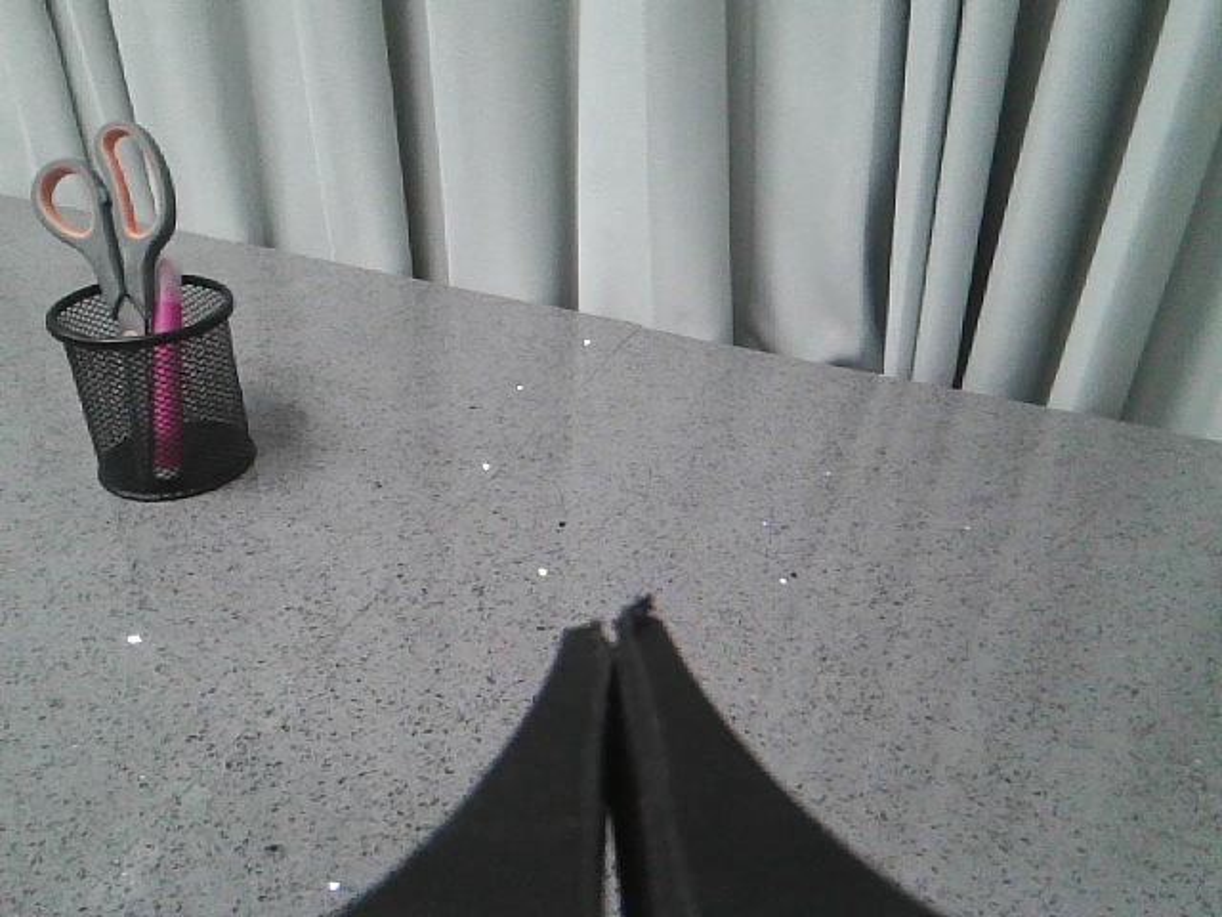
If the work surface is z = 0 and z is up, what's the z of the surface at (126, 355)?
It's 8.1cm up.
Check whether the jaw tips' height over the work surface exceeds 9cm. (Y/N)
Y
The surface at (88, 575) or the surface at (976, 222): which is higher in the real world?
It's the surface at (976, 222).
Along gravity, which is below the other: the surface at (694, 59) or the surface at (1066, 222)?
The surface at (1066, 222) is lower.
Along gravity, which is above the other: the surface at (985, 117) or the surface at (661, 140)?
It's the surface at (985, 117).
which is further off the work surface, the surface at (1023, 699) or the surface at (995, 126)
It's the surface at (995, 126).
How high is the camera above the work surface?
The camera is at 29.5cm.
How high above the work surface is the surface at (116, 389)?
It's 6.1cm up.
